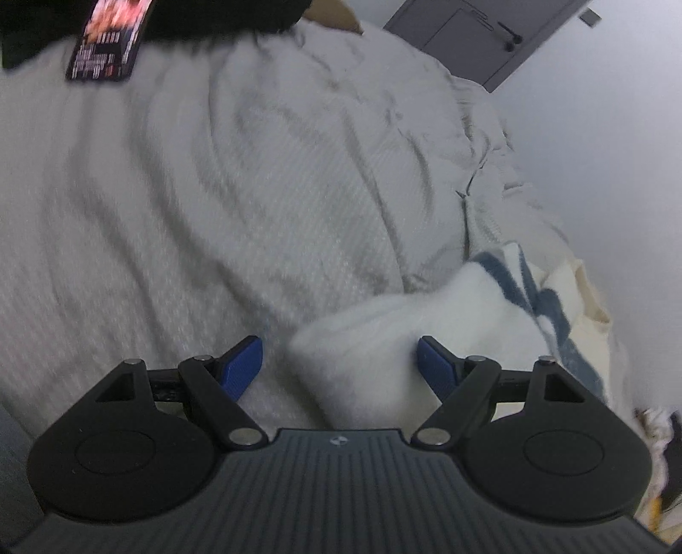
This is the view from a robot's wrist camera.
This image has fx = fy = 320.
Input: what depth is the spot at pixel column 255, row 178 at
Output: I'd say 19.4 cm.
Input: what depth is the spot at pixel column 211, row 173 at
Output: I'd say 18.0 cm.
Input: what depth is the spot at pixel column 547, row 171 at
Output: I'd say 111.3 cm.
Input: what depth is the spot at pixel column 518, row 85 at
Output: I'd say 112.2 cm.
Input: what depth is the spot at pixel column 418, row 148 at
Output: I'd say 38.6 cm.
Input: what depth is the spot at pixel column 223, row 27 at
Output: I'd say 28.1 cm.
